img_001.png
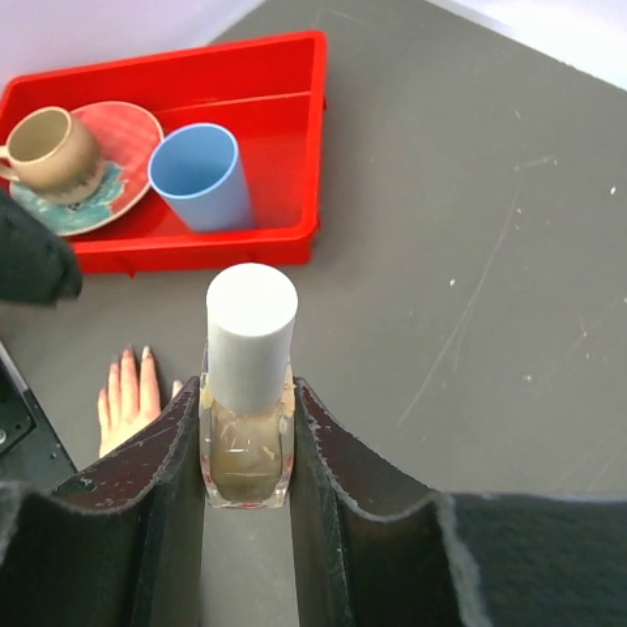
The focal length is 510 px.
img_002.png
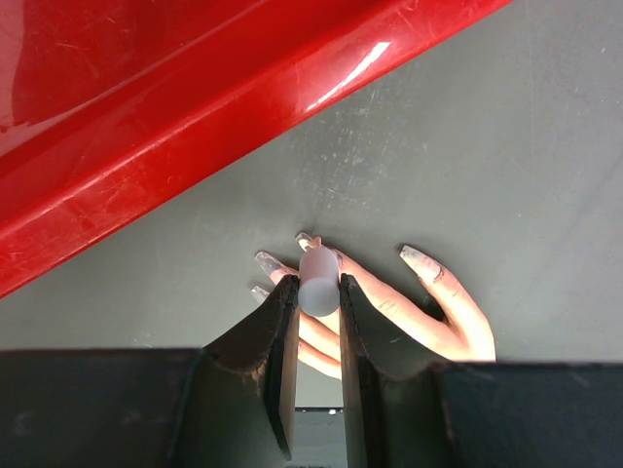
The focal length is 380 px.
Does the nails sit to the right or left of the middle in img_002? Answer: right
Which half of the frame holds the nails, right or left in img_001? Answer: left
